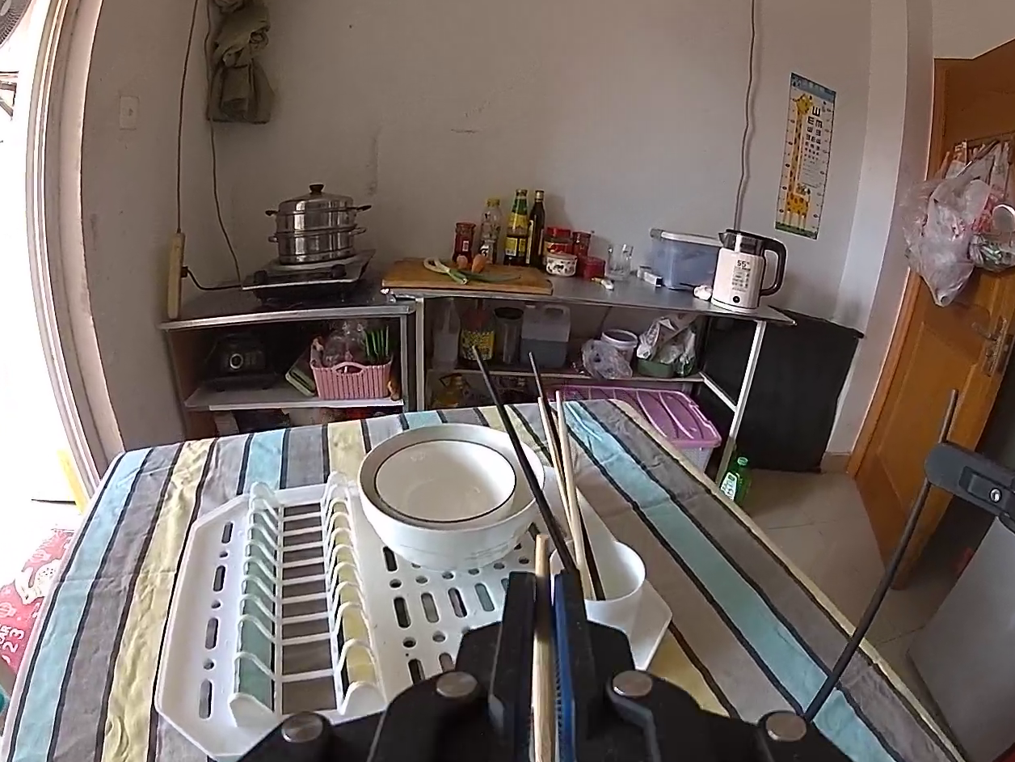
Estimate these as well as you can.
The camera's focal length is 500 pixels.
A hand reaching in from which edge of the photo is less likely to knock the white dish rack at pixel column 294, row 610, right or left?
right
Suppose I mirror this picture across its vertical axis. Would the white dish rack at pixel column 294, row 610 then appear on the right or left?
right
